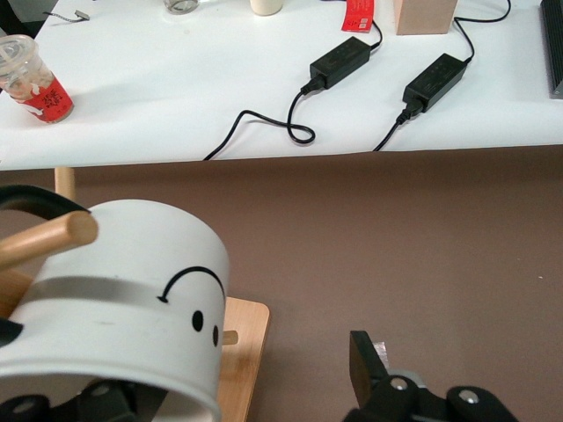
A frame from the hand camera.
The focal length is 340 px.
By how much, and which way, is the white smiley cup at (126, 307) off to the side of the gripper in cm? 4.8 left
